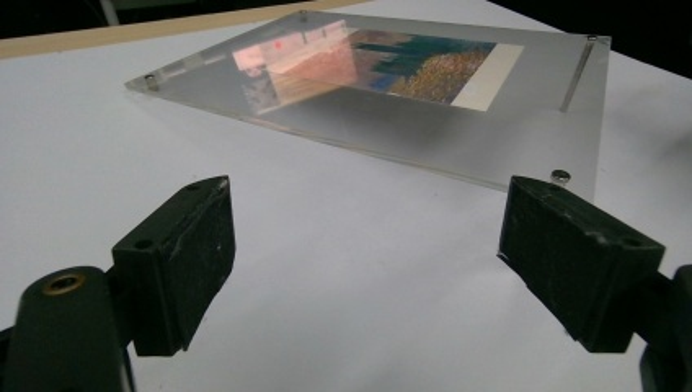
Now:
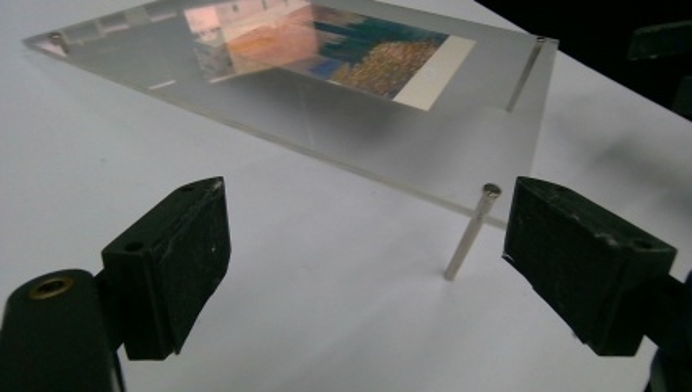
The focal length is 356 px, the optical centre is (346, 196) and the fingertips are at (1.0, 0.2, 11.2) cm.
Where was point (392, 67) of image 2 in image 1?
[445, 76]
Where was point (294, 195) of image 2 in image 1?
[362, 198]
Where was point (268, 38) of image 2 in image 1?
[326, 62]
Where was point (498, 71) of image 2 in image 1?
[549, 72]
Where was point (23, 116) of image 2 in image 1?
[130, 144]
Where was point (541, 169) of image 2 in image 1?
[605, 163]
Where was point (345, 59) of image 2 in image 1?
[400, 73]
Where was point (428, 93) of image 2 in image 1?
[484, 96]
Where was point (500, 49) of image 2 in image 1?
[549, 51]
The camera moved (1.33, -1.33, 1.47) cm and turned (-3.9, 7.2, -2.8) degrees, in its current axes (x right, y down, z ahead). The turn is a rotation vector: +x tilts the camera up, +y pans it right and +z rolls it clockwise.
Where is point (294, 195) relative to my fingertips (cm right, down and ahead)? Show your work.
Match in image 1: (362, 198)
Lens distortion: small
With the camera's turn undone = (362, 198) rotated by (3.9, -7.2, 2.8) degrees = (318, 173)
Disparity in x = 318 - 294 = 24 px
Pixels from centre = 318 - 346 = -28 px
Depth = (focal length * move right - pixels from centre * move ahead) / disparity = (356 * 1.33 - (-28) * 1.47) / 24 = (473.48 - (-41.16)) / 24 = 514.64 / 24 = 21.4 cm
Right of the camera = (x - centre x) * depth / focal length = (294 - 346) * 21.4 / 356 = -3.1 cm
Down from the camera = (y - centre y) * depth / focal length = (195 - 196) * 21.4 / 356 = -0.1 cm
From the fingertips = (right, down, depth) - fingertips = (-3.1, -0.1, 21.4) - (1.0, 0.2, 11.2) = (-4.1, -0.3, 10.2) cm
Between the fingers? no
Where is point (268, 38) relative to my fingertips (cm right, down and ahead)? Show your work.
Match in image 1: (326, 62)
Lens distortion: small
With the camera's turn undone = (326, 62) rotated by (3.9, -7.2, 2.8) degrees = (287, 29)
Disparity in x = 287 - 268 = 19 px
Pixels from centre = 287 - 346 = -59 px
Depth = (focal length * move right - pixels from centre * move ahead) / disparity = (356 * 1.33 - (-59) * 1.47) / 19 = (473.48 - (-86.73)) / 19 = 560.21 / 19 = 29.5 cm
Right of the camera = (x - centre x) * depth / focal length = (268 - 346) * 29.5 / 356 = -6.5 cm
Down from the camera = (y - centre y) * depth / focal length = (38 - 196) * 29.5 / 356 = -13.1 cm
From the fingertips = (right, down, depth) - fingertips = (-6.5, -13.1, 29.5) - (1.0, 0.2, 11.2) = (-7.5, -13.3, 18.3) cm
Between the fingers? no
